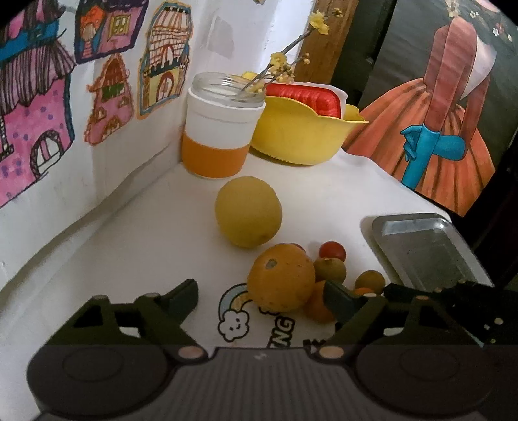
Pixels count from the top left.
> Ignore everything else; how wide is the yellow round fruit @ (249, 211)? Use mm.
51 millimeters, roughly.
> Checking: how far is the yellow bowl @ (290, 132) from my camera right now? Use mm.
Depth: 276 millimeters.
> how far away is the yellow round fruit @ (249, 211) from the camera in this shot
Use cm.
Roughly 17.4 centimeters from the viewpoint.
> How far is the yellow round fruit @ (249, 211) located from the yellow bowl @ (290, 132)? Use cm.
The distance is about 15.2 centimeters.
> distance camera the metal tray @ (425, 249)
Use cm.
27.1 centimeters, roughly.
